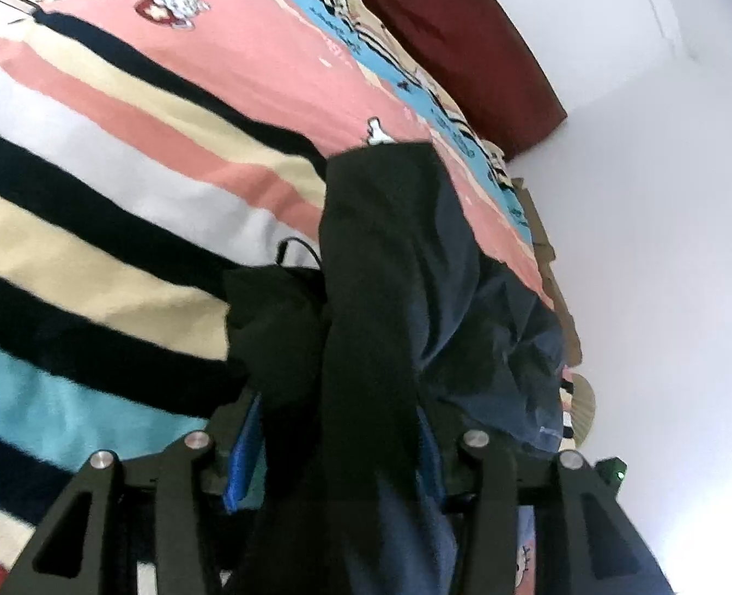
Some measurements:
Seen from the camera, the surface at (249, 236) lies at a depth of 10.0 in.
In camera coordinates, the surface at (354, 74) has a depth of 24.1 in.
In this image, the surface at (273, 173) is behind the surface at (483, 535) by roughly 9.5 in.
The vector from the surface at (207, 14) to the surface at (273, 173) has a length of 12.0 in.
